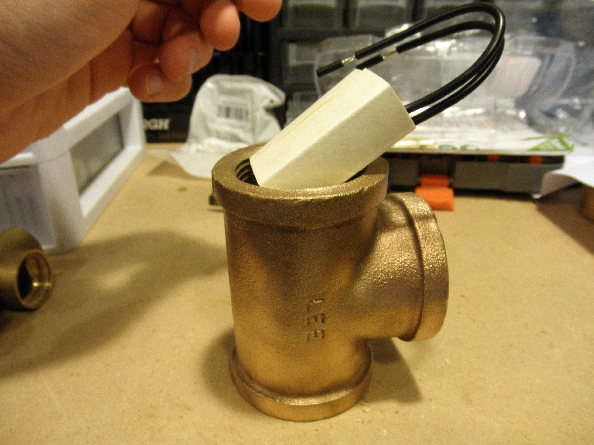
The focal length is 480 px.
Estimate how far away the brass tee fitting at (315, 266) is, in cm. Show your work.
Edge pixels: (263, 144), (264, 413)
Actual size: about 9.4 cm
Apparent size = sqrt((264 - 263)^2 + (413 - 144)^2) = 269 px
Distance from the camera = focal length * actual size / apparent size = 480 * 9.4 / 269 = 16.8 cm
